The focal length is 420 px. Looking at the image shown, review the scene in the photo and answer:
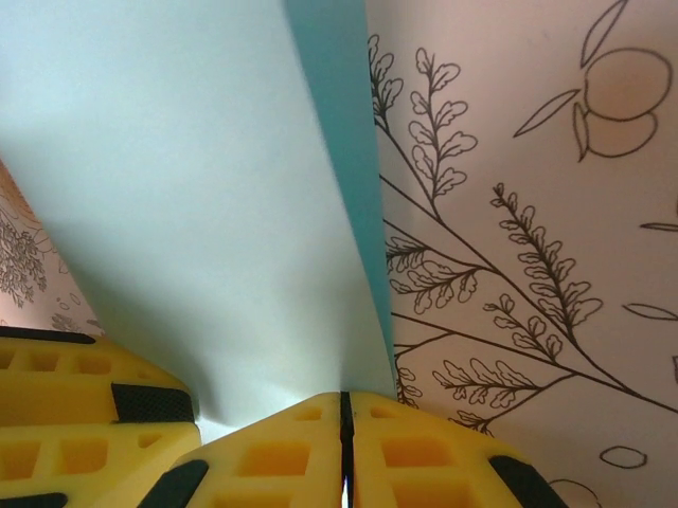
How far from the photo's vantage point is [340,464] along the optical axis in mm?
63

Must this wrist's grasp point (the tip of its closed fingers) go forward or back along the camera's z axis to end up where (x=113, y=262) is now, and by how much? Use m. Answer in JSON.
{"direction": "forward", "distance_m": 0.028}

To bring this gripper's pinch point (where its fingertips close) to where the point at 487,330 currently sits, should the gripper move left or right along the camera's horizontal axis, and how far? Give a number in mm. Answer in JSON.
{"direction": "right", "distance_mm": 24}

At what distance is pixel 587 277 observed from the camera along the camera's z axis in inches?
2.42

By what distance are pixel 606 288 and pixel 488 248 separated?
1.8 centimetres

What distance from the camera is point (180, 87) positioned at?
3.31 inches

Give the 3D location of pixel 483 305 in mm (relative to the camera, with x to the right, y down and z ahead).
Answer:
(24, 9, 71)

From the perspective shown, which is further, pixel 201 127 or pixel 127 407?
pixel 127 407

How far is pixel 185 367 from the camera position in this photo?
121mm

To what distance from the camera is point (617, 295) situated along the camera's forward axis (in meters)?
0.060

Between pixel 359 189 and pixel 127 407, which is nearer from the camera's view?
pixel 359 189

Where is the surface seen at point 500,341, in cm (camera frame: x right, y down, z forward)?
(2.7, 1.5, 7.1)

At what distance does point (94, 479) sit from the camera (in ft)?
0.277

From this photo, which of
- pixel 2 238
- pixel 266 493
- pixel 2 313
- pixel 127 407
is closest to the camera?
pixel 266 493

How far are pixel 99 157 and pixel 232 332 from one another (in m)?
0.058

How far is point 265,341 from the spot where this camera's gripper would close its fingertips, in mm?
25

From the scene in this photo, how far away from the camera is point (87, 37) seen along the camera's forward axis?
90 millimetres

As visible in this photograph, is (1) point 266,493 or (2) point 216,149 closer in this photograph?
(1) point 266,493

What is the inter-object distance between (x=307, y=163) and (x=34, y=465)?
0.088 metres

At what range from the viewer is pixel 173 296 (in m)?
0.113

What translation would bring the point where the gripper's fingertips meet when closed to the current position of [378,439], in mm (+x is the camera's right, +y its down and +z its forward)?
(5, -5, -24)

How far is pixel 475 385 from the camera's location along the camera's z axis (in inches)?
3.00

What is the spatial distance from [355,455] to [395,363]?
2.3 centimetres

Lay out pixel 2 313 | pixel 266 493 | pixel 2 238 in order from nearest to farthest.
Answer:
pixel 266 493
pixel 2 238
pixel 2 313

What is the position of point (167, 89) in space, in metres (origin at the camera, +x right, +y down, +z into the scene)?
(-0.036, -0.034, 0.086)

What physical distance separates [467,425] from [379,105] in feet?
0.203
